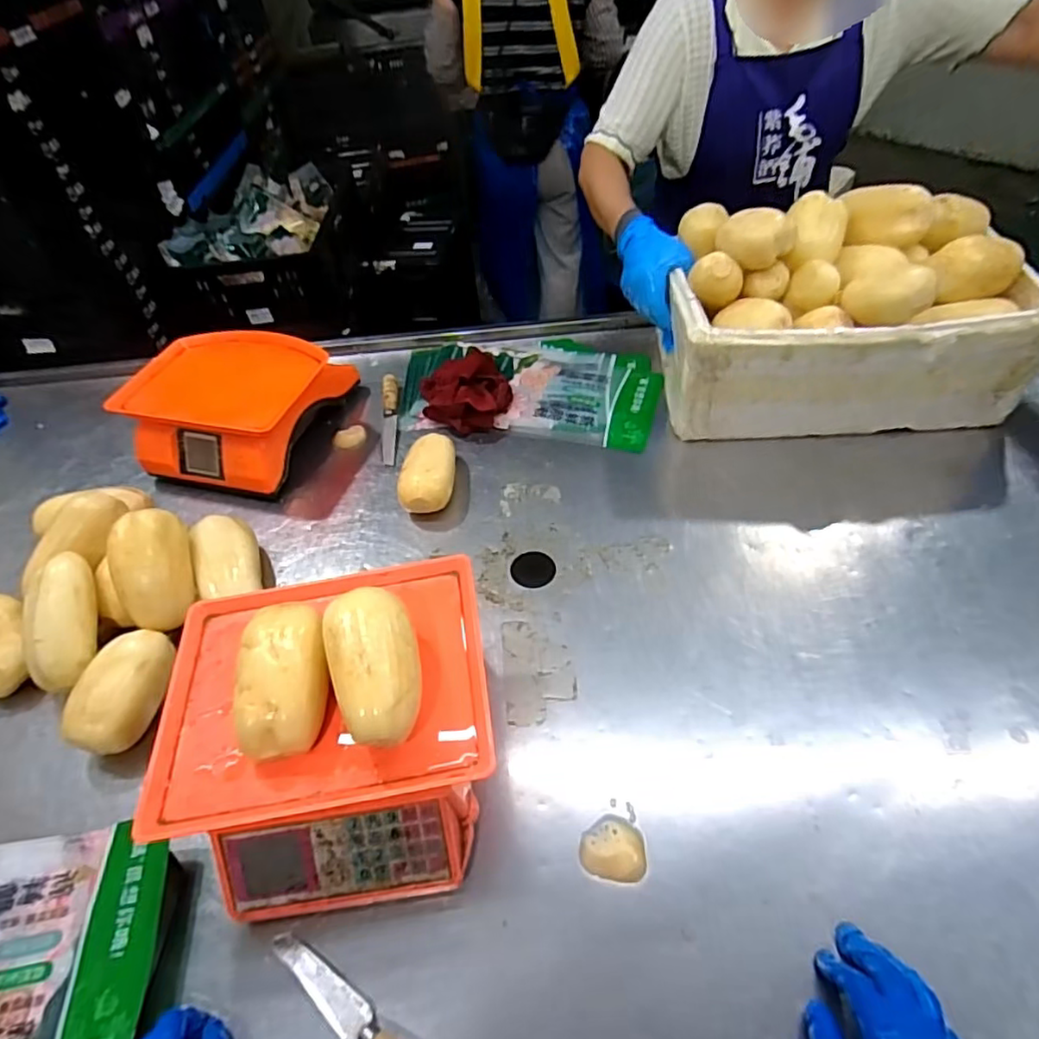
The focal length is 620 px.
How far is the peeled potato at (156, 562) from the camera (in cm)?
76.1
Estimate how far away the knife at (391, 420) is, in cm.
101.2
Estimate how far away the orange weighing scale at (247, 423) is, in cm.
98.3
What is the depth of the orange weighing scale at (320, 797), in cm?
60.6
